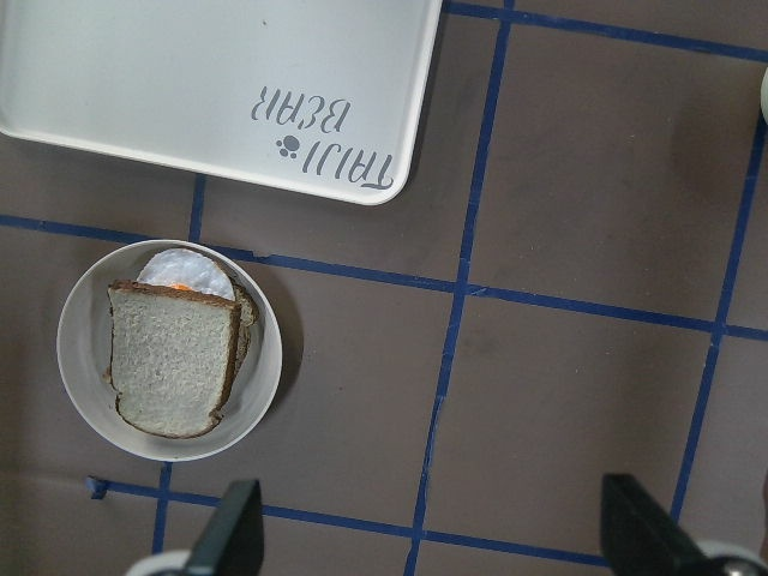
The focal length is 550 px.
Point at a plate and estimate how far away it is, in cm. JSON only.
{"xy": [84, 339], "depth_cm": 50.2}
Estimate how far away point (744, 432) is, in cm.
51.3
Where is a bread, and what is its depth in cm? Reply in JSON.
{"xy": [174, 336], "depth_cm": 46.8}
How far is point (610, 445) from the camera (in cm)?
51.7
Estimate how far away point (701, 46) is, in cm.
47.5
